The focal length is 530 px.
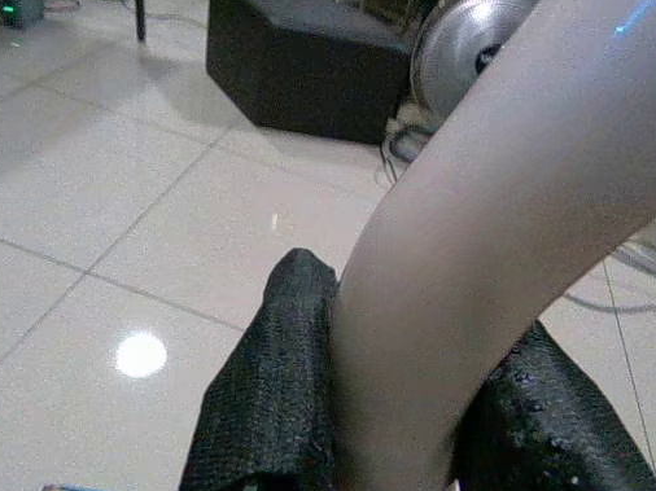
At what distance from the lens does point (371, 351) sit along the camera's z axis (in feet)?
0.213

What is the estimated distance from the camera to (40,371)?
757 millimetres

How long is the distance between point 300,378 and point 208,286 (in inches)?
35.36

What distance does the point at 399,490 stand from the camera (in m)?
0.074

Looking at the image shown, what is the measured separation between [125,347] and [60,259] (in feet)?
0.742

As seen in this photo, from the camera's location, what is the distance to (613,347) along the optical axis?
1.026 metres

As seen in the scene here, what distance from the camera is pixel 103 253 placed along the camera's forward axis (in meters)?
0.943

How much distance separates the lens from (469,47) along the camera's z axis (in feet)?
4.126

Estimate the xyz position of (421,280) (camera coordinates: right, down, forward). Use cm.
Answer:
(1.1, 0.4, 6.0)

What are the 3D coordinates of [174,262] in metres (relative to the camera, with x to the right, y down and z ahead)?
(-0.278, 0.031, 0.960)

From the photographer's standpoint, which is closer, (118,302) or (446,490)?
(446,490)

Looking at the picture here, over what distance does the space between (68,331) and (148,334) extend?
4.67 inches

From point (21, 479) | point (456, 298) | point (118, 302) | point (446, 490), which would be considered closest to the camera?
point (456, 298)

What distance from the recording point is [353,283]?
0.228 ft

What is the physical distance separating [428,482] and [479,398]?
0.019 metres

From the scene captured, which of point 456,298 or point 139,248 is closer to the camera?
point 456,298

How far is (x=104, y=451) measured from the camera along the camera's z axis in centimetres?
68.8

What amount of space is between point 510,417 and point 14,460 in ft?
2.523

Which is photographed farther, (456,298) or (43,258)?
(43,258)

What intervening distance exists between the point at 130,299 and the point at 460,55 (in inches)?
36.97

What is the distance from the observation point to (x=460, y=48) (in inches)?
49.80

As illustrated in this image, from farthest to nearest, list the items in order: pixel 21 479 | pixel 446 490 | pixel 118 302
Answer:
pixel 118 302
pixel 21 479
pixel 446 490

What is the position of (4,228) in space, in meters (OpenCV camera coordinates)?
(-0.575, -0.030, 0.941)
